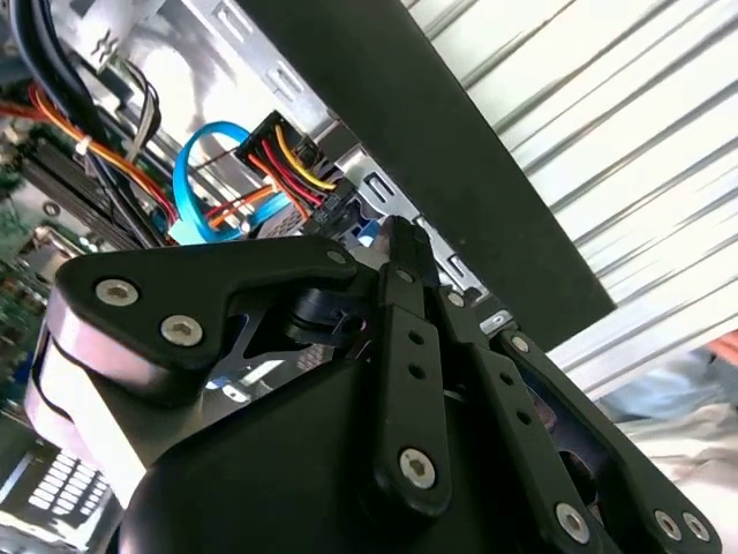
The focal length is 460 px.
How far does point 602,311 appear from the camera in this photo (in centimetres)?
18.6

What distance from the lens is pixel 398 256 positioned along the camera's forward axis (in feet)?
0.444

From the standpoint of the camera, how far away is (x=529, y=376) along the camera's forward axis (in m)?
0.112

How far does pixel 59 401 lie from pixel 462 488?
6.9cm

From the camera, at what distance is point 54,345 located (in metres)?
0.072

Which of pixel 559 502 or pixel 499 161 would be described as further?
pixel 499 161

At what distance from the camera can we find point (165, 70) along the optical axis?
11.75 inches

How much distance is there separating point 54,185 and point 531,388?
34.1 cm

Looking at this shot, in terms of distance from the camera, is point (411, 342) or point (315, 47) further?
point (315, 47)

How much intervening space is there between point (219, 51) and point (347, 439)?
0.292 meters

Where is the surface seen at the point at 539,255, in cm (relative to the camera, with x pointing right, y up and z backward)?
(6.5, 0.7, -17.3)

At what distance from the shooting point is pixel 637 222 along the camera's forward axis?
1.181 ft

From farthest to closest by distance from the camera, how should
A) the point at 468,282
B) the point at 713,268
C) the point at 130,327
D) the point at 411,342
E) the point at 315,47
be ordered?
the point at 713,268 → the point at 468,282 → the point at 315,47 → the point at 411,342 → the point at 130,327

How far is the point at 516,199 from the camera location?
161 millimetres

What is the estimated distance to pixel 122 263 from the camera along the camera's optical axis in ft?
0.258

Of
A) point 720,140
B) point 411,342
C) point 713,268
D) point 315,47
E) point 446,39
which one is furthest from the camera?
point 713,268

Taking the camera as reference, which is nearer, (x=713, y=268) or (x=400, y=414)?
(x=400, y=414)

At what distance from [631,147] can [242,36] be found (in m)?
0.299

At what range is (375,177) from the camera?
161 mm

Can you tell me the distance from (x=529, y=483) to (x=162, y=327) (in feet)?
0.205

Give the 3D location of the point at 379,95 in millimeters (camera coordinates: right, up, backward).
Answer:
(4, 56, -143)

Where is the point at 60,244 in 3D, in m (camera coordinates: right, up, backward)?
(-0.233, 0.023, -0.342)

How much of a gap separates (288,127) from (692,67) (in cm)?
28.7
